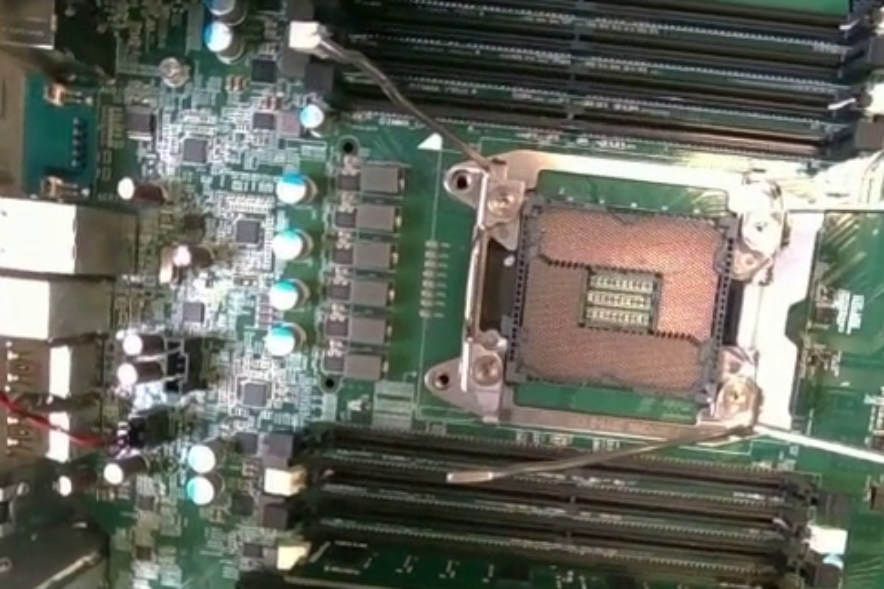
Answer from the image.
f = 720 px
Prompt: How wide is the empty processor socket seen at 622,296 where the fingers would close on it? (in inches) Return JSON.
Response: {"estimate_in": 2.3}

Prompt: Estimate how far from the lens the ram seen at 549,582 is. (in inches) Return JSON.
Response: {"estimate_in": 7.7}

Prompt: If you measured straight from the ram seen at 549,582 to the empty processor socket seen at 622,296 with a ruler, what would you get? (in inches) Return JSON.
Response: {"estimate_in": 3.2}

